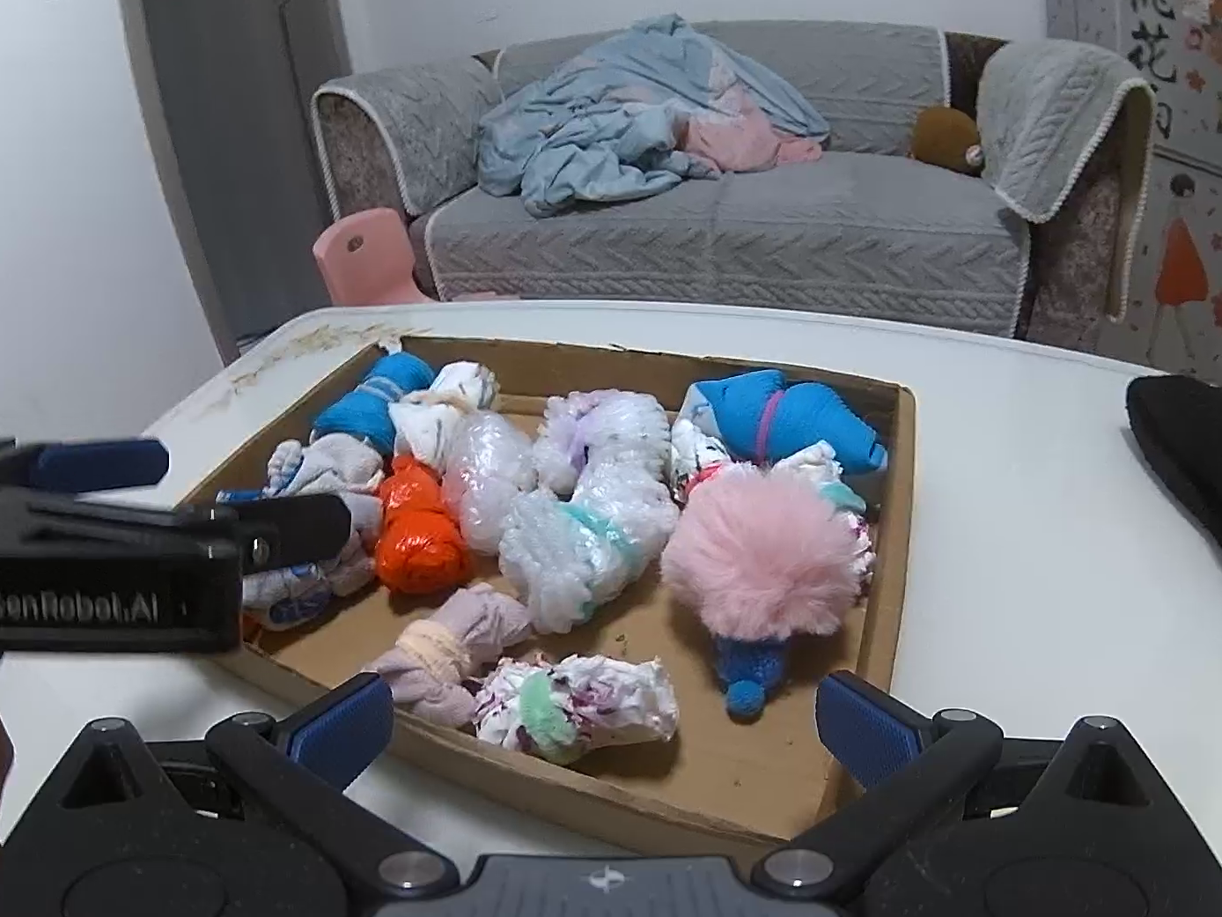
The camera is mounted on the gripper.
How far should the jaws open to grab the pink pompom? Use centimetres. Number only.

6.5

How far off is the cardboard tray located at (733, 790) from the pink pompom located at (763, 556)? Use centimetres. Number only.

7.6

